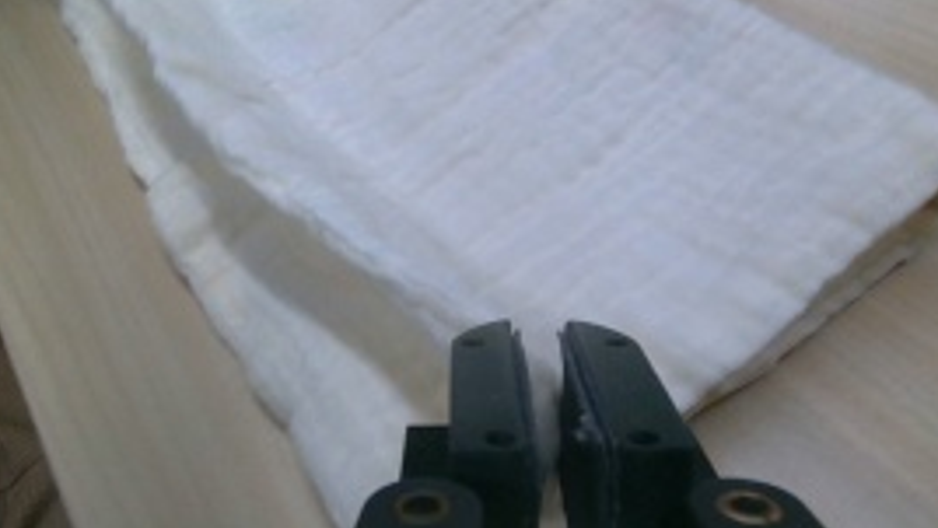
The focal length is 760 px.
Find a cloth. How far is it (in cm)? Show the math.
Position in the image: (519, 113)
Opposite edges: (162, 240), (792, 28)
Size in pixels = √((792 − 162)² + (240 − 28)²) = 665 px
True size ≈ 15.7 cm
Distance = focal length × true size ÷ size in pixels = 760 × 15.7 ÷ 665 = 17.9 cm
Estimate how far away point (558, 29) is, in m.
0.193
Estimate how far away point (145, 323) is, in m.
0.183
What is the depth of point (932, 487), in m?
0.127
